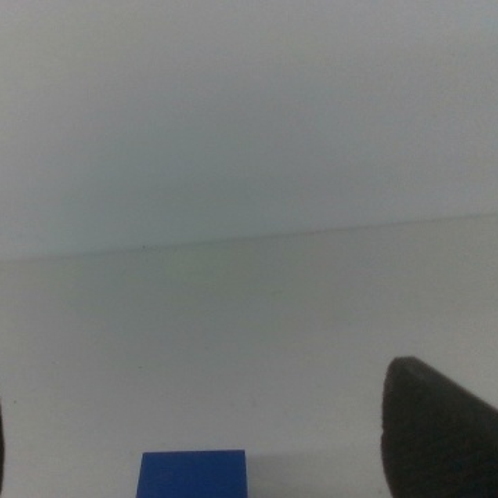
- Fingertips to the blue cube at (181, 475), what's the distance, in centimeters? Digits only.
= 18.8
